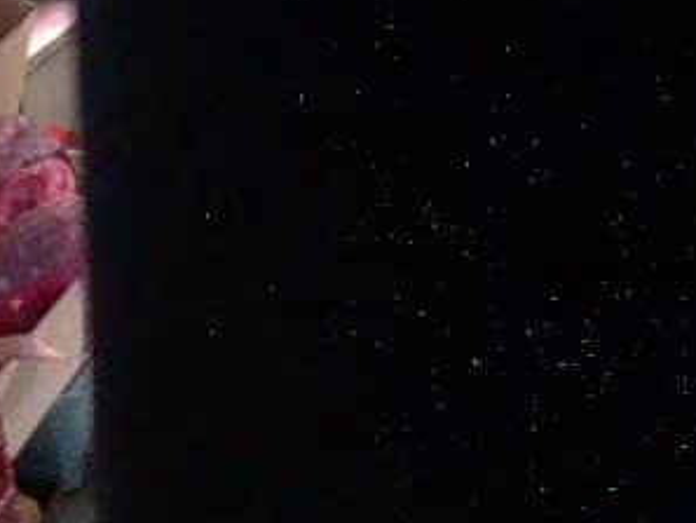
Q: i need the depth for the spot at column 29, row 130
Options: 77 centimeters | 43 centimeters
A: 77 centimeters
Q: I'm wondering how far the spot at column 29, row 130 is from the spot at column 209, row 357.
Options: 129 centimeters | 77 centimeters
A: 77 centimeters
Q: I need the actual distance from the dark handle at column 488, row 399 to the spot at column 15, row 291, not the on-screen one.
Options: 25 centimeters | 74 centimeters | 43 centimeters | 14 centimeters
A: 74 centimeters
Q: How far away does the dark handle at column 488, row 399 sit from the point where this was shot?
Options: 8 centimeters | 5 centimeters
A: 5 centimeters
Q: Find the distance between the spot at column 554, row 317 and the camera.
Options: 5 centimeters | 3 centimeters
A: 5 centimeters
